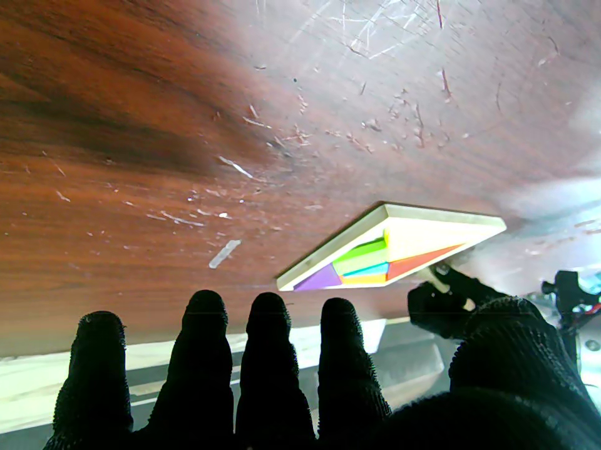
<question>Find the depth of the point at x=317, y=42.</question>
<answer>12.1 cm</answer>
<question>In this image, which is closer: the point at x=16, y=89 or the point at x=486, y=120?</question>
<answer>the point at x=16, y=89</answer>
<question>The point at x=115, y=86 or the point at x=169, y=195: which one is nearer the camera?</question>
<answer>the point at x=115, y=86</answer>
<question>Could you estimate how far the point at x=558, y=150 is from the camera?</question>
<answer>24.1 cm</answer>
